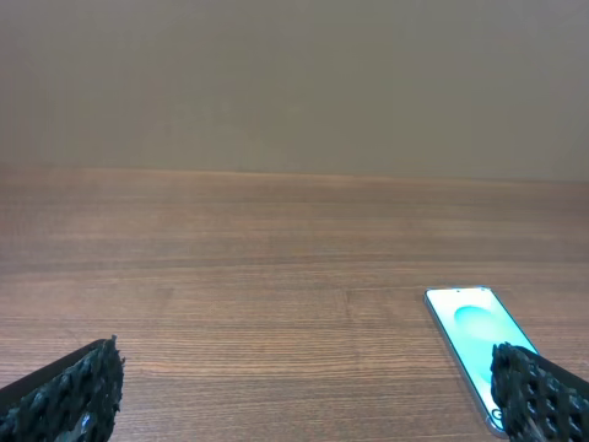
distance from camera to pixel (393, 388)?
A) 174 mm B) 104 mm C) 62 mm D) 291 mm
=> D)
Report the depth value at pixel (228, 275).
A) 246 mm B) 93 mm C) 151 mm D) 402 mm
=> D)
In this image, which is closer: pixel (204, 151) or pixel (392, 31)?
A) pixel (392, 31) B) pixel (204, 151)
=> A)
